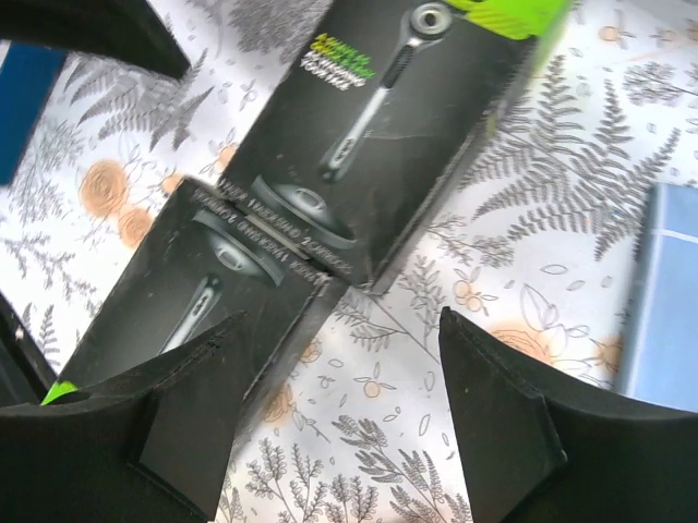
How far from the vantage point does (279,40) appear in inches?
10.87

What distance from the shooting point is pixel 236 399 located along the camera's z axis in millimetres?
126

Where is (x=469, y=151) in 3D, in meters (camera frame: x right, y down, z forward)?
(0.057, -0.054, 0.203)

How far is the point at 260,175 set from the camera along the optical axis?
0.699 ft

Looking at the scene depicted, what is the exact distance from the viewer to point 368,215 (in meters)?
0.199

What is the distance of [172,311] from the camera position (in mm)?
221

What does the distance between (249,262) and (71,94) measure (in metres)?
0.224

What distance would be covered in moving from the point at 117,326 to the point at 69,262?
0.112 meters

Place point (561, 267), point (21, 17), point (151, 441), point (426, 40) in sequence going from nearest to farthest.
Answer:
1. point (151, 441)
2. point (21, 17)
3. point (426, 40)
4. point (561, 267)

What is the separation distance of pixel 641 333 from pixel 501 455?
160mm

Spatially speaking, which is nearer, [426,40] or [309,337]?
[426,40]

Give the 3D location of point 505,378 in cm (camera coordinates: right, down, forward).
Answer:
(3.2, 2.3, 8.7)

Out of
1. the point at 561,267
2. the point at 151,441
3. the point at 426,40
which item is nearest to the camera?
the point at 151,441

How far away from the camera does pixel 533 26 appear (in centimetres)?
18.9

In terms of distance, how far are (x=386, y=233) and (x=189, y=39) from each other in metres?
0.213

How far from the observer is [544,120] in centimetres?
23.5

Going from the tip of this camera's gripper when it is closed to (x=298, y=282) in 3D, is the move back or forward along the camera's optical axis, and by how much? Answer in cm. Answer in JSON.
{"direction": "forward", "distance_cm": 5.6}

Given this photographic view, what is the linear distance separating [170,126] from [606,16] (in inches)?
10.72

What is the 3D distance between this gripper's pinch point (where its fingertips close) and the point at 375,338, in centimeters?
10.4

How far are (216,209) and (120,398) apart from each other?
0.508 ft

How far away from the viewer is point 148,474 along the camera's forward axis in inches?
2.87

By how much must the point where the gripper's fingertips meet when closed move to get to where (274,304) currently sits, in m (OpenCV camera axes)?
(-0.035, -0.001, 0.058)

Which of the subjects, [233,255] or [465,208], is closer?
[233,255]

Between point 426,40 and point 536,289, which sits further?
point 536,289

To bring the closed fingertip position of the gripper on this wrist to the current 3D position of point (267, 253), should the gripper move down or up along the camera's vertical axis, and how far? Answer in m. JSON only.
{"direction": "up", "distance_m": 0.025}

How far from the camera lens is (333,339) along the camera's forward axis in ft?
0.835

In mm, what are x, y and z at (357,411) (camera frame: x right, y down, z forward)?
(5, 84, 248)
